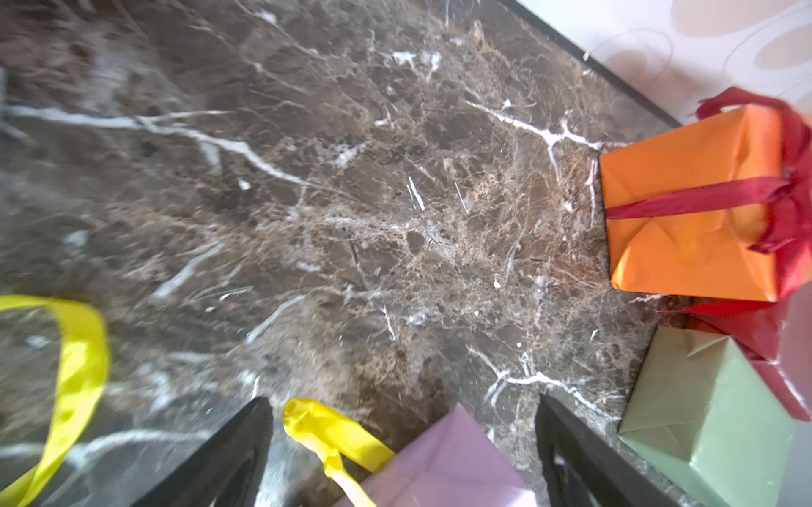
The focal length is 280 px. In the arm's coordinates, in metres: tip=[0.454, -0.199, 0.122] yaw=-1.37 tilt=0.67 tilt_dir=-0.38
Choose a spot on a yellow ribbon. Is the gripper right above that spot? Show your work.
Yellow ribbon: at (339, 428)
Spot straight below the gripper: (338, 343)
Offset right in the picture ~ -0.001 m
Offset up in the picture ~ -0.048 m
Picture right, in the arm's axes = (cos(yaw), sin(yaw)) = (cos(-1.37), sin(-1.37)) = (0.199, -0.980)
Picture up, in the arm's axes = (-sin(yaw), cos(yaw)) = (0.980, 0.199)
Move = offset right * picture right + offset up * picture up = -0.001 * (0.199, -0.980) + (-0.048) * (0.980, 0.199) = (-0.047, -0.009) m
New position = tip + move = (0.454, -0.199) + (-0.047, -0.009) = (0.407, -0.208) m
Length of the move = sqrt((-0.047)**2 + (-0.009)**2) = 0.048 m
Lined up (within 0.02 m)? 0.048 >= 0.02, so no
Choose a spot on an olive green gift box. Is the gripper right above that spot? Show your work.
Olive green gift box: at (706, 423)
Spot straight below the gripper: (338, 343)
Offset right in the picture ~ 0.323 m
Offset up in the picture ~ -0.085 m
Picture right, in the arm's axes = (cos(yaw), sin(yaw)) = (cos(-1.37), sin(-1.37)) = (0.199, -0.980)
Picture up, in the arm's axes = (-sin(yaw), cos(yaw)) = (0.980, 0.199)
Move = offset right * picture right + offset up * picture up = 0.323 * (0.199, -0.980) + (-0.085) * (0.980, 0.199) = (-0.019, -0.333) m
New position = tip + move = (0.454, -0.199) + (-0.019, -0.333) = (0.435, -0.532) m
Length of the move = sqrt((-0.019)**2 + (-0.333)**2) = 0.334 m
Lined up (within 0.02 m)? 0.334 >= 0.02, so no
